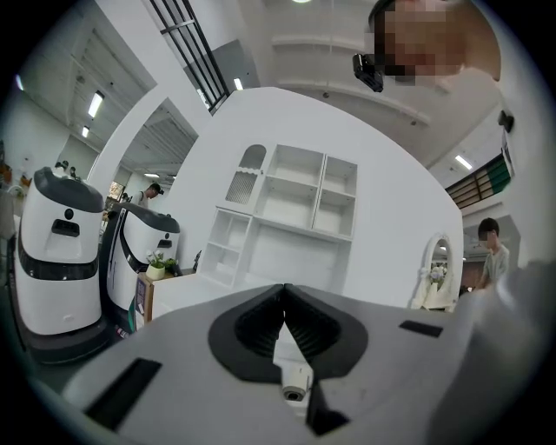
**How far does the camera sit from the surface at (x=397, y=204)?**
105.2 centimetres

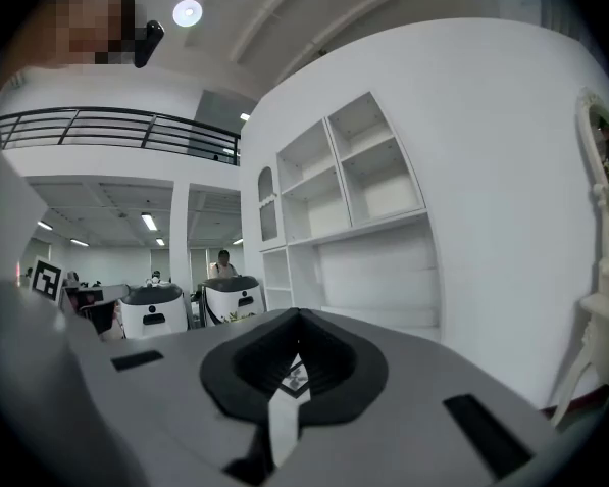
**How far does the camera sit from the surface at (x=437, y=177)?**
55.3 centimetres

